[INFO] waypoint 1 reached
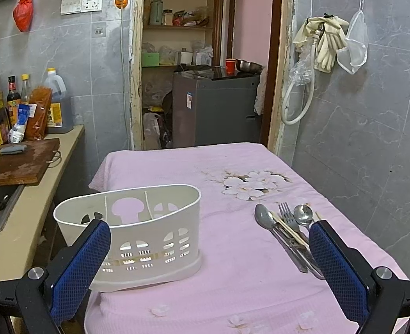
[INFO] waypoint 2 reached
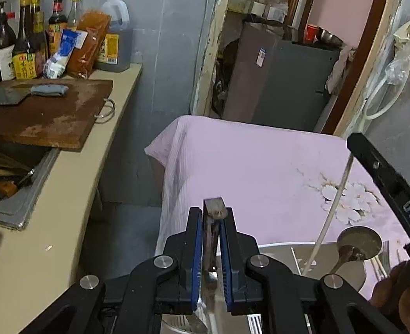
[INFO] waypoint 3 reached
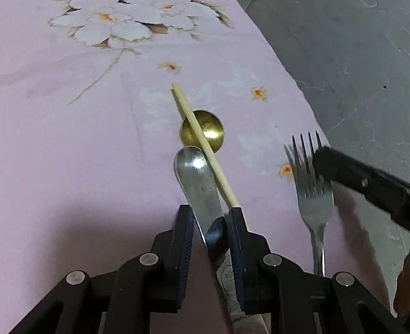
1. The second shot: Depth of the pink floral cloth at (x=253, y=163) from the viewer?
Roughly 457 mm from the viewpoint.
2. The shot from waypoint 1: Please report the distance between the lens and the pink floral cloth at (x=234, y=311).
The camera is 269 mm from the pink floral cloth at (x=234, y=311).
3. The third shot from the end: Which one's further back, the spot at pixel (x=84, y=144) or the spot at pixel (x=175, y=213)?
The spot at pixel (x=84, y=144) is the more distant one.
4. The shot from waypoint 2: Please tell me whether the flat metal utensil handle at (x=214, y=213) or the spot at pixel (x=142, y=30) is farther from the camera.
The spot at pixel (x=142, y=30) is deeper.
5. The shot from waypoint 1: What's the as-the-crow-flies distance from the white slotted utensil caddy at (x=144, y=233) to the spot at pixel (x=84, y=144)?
823 mm or so.
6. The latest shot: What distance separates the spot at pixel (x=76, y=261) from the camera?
It's roughly 95 mm from the lens.
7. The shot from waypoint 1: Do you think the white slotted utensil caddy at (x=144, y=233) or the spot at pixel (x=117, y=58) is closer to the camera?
Should be the white slotted utensil caddy at (x=144, y=233).
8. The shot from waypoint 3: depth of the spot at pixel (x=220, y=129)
Roughly 149 mm from the viewpoint.
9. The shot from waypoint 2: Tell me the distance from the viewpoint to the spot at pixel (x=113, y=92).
It's about 563 mm away.
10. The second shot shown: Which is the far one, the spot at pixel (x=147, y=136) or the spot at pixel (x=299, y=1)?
Probably the spot at pixel (x=299, y=1).
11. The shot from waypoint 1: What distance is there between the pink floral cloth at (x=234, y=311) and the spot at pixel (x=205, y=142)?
Roughly 1295 mm in a straight line.
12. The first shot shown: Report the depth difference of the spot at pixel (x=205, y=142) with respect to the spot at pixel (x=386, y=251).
The spot at pixel (x=205, y=142) sits 808 mm further back.
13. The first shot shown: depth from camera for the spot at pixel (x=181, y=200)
Roughly 329 mm from the viewpoint.
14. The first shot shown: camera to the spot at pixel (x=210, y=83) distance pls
I'd estimate 1356 mm.
